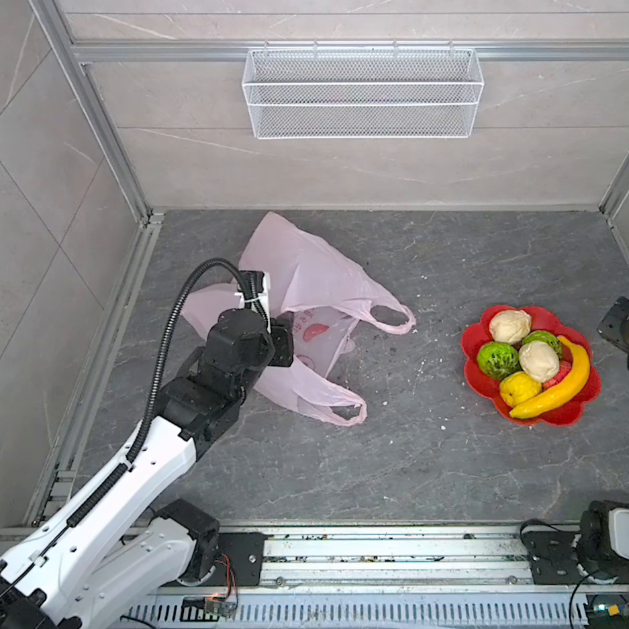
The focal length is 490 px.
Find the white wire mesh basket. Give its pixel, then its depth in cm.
(291, 101), 95.5 cm
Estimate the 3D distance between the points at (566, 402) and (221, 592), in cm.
63.0
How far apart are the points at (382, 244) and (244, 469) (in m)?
0.570
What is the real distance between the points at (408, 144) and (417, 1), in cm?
32.8
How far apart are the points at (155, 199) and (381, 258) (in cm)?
59.3
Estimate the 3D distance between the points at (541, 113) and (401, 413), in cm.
69.9
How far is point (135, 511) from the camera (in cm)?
48.1
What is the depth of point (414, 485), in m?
0.823
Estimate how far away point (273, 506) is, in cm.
80.2
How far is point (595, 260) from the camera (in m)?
1.137
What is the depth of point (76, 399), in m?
0.971
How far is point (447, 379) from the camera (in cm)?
94.8
